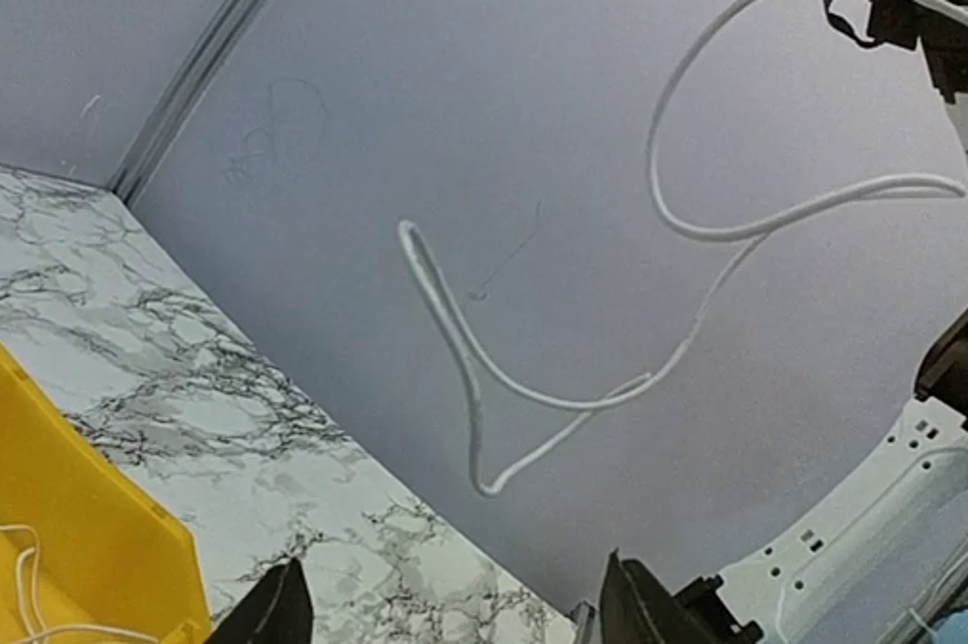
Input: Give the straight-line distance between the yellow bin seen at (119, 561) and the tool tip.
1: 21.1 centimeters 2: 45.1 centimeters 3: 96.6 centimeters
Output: 1
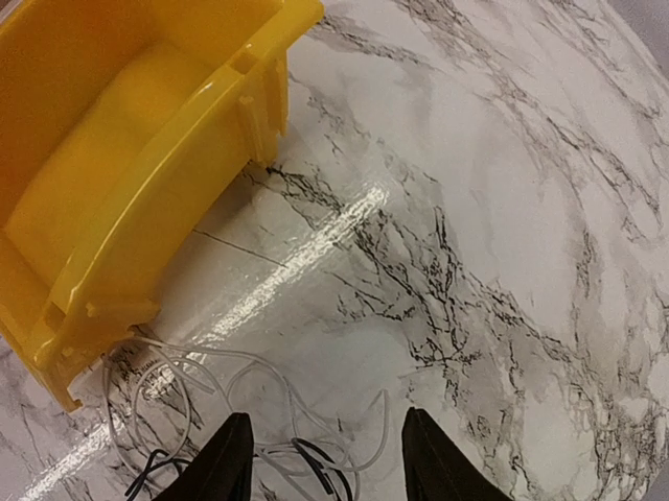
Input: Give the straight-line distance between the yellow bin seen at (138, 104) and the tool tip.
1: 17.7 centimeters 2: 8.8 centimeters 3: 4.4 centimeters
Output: 1
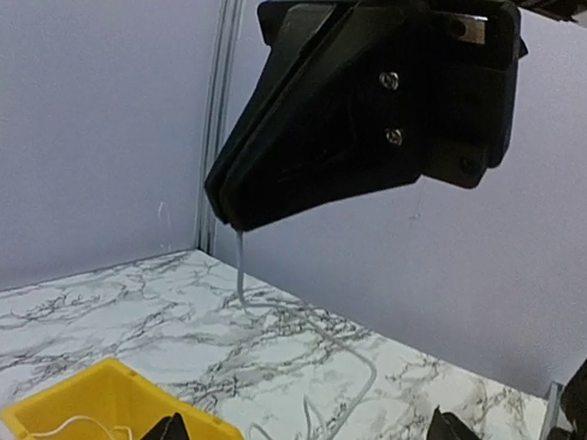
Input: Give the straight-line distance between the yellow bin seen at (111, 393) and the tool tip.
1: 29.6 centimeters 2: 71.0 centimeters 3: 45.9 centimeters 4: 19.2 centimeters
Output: 1
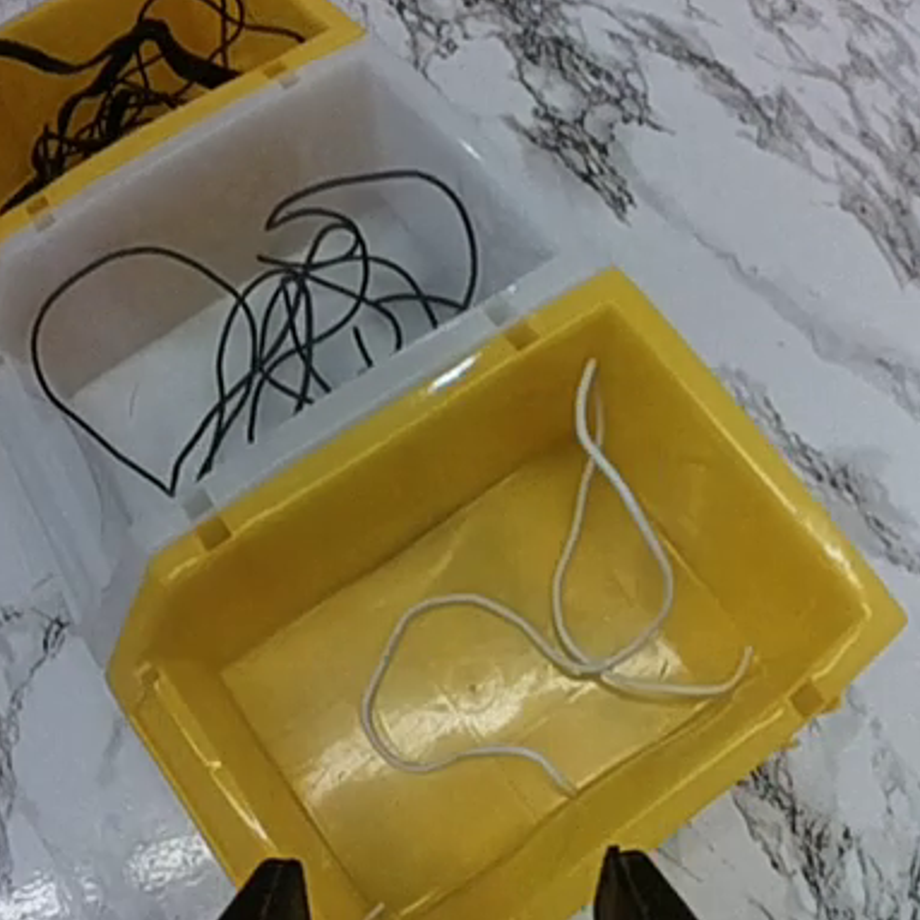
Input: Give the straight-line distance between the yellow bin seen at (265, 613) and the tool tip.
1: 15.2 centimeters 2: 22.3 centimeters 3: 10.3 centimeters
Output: 1
